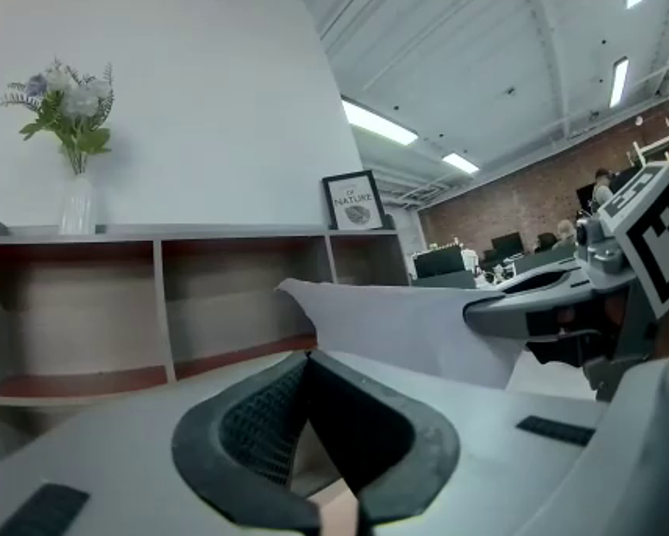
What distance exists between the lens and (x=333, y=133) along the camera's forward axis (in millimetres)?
775

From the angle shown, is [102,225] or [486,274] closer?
[102,225]

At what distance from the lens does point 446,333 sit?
0.668ft

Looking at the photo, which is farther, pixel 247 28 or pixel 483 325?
pixel 247 28

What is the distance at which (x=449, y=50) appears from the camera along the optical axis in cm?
160.2

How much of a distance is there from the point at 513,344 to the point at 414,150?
12.376ft

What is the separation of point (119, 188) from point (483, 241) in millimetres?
5597

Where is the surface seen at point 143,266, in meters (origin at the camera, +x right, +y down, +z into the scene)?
(-0.353, 0.005, 0.359)

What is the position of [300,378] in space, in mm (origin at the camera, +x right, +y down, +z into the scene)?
(-14, 49, 100)

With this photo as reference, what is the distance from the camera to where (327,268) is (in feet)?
1.60

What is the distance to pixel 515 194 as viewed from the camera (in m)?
4.21

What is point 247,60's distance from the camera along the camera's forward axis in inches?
23.22

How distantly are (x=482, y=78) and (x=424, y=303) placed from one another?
10.511 feet

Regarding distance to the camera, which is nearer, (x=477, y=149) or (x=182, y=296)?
(x=182, y=296)

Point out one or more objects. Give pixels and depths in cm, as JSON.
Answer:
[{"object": "wooden open shelf", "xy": [119, 310], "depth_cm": 32.3}, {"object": "sheet", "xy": [405, 333], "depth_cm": 21.5}]

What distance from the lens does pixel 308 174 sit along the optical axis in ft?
2.18

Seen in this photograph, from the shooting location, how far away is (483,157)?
3929mm

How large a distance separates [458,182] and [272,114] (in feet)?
16.96
